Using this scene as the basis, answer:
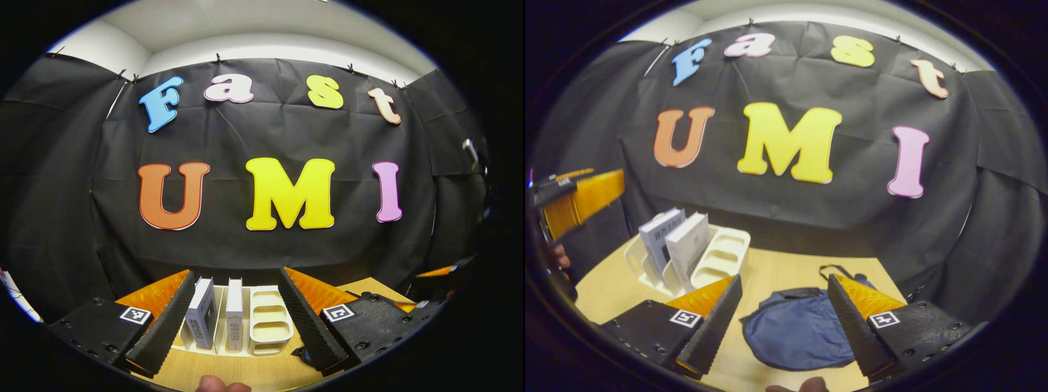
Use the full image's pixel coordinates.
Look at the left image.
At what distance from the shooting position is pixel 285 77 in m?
0.696

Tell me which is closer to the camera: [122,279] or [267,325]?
[267,325]

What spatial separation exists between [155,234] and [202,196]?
0.258 m

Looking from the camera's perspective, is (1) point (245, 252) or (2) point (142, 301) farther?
(1) point (245, 252)

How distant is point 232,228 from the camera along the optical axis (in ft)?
1.966

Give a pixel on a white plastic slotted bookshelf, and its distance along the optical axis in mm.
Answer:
[268, 321], 300 mm

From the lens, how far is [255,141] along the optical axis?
2.134 ft

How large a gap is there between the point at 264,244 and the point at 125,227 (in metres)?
0.570

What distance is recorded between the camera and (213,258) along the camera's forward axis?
57.5 cm

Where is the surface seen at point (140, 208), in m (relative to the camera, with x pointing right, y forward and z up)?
(-0.471, 0.561, -0.057)

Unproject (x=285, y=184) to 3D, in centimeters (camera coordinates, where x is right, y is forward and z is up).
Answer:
(8.5, 62.5, 4.8)

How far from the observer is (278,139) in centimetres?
65.2

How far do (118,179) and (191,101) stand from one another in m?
0.541

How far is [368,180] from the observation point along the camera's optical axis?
0.637m

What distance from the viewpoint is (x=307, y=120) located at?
0.662m

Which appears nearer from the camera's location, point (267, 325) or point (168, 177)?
point (267, 325)

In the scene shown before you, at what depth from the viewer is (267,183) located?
2.043ft

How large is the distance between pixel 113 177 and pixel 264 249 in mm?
723
